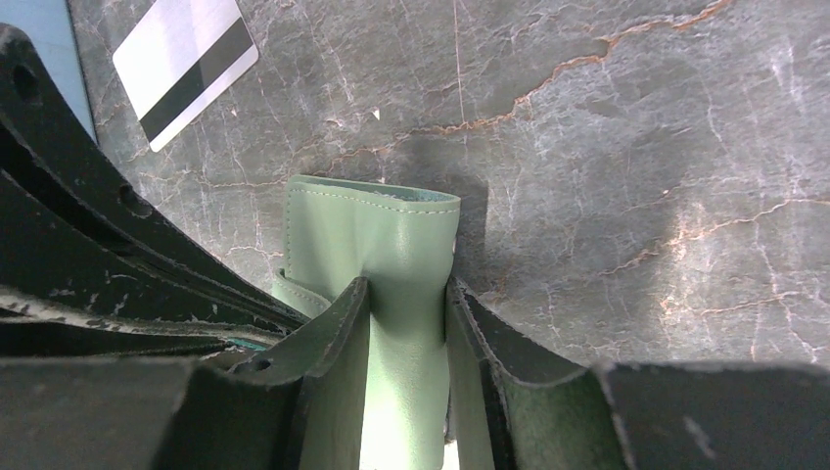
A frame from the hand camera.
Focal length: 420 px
Input: How much more must the gripper move forward for its fingers to be level with the thin shiny credit card near (185, 53), in inches?
Output: 4
Input: Whether the thin shiny credit card near (185, 53) is to the gripper's right. Write 1 for yes and 0 for no.
Output: 0
